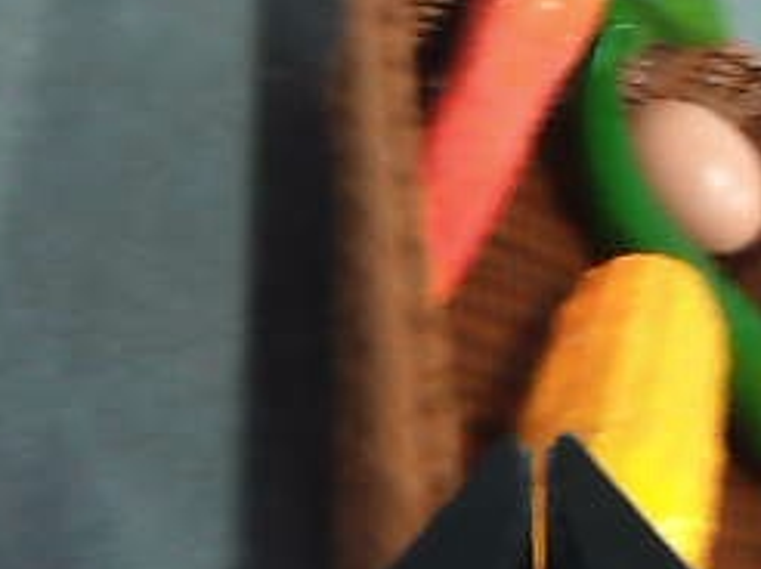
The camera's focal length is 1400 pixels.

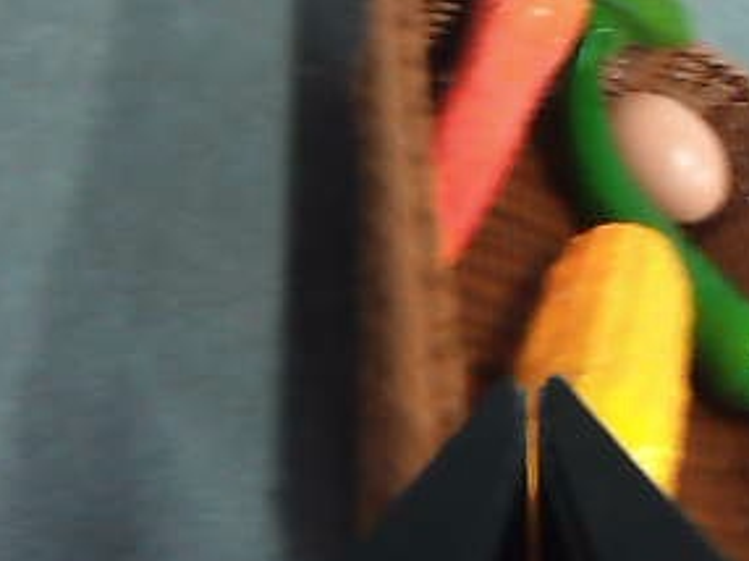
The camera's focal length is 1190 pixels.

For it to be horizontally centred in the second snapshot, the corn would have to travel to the left.
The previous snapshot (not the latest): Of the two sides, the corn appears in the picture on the right.
